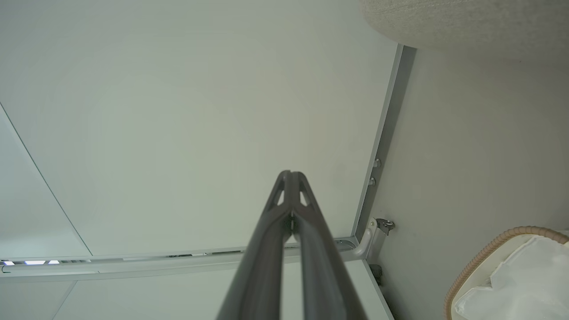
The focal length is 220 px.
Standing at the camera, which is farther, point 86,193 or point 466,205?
point 86,193

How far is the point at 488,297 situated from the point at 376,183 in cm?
66.6

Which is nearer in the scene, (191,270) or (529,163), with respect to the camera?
(529,163)

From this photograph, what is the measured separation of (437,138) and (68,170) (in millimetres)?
1209

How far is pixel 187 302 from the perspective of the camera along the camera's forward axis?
84.3cm

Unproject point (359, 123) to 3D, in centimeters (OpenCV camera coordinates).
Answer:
(26.9, -18.5, 78.5)

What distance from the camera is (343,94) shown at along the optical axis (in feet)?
2.38

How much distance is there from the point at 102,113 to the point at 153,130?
147 mm

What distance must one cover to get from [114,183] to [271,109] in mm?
636

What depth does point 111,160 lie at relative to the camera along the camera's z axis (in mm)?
735

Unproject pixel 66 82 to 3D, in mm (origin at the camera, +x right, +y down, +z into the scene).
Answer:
(-617, -262, 589)

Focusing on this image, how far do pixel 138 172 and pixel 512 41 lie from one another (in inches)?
37.18

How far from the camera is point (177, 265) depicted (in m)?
0.98

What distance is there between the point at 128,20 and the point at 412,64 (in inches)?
33.59

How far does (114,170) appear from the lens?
754mm

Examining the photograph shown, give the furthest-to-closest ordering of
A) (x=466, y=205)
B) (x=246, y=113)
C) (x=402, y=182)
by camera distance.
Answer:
(x=402, y=182) > (x=246, y=113) > (x=466, y=205)

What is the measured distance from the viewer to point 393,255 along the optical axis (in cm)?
88.6

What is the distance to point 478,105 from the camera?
1.659 feet

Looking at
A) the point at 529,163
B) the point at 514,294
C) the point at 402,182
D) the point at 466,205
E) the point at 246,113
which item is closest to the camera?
the point at 514,294

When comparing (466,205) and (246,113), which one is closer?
(466,205)

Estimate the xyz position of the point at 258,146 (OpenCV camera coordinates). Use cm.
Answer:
(-9.5, -10.3, 79.0)

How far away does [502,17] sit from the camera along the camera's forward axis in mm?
163

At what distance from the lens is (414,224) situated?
0.76 metres
